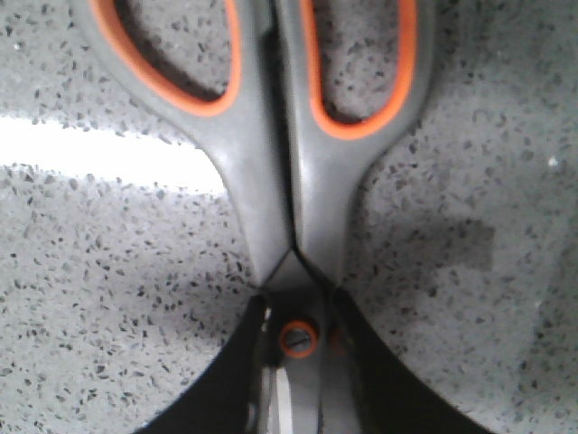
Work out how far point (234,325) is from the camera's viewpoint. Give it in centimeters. Around 12.8 centimeters.
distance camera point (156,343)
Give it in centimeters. Around 13.0 centimeters.
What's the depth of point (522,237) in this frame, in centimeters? Around 11.9 centimeters.
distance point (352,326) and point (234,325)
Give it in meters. Around 0.045 meters.
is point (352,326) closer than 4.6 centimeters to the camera Nope.
